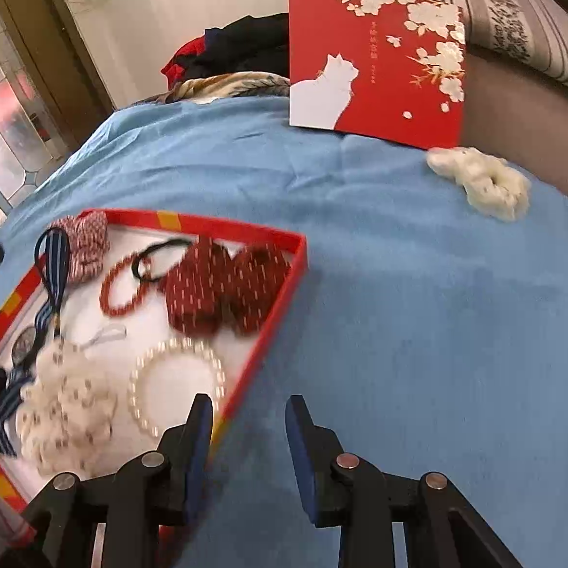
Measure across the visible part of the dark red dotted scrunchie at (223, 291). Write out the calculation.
Actual size ~ 5.0 cm
Edges: (217, 330), (227, 250)
Apparent size = sqrt((227 - 217)**2 + (330 - 250)**2) = 81 px
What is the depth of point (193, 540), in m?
0.13
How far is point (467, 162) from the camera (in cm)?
20.4
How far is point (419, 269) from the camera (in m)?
0.19
